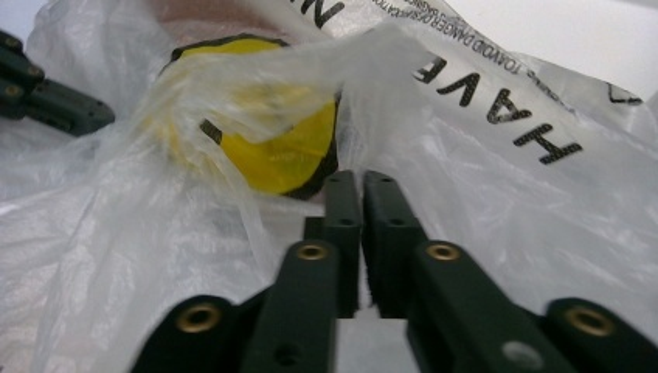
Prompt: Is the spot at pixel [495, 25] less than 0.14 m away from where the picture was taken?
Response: No

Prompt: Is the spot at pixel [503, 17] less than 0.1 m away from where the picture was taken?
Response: No

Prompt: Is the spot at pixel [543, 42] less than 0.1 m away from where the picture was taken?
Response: No

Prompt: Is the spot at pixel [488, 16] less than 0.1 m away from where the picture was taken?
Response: No

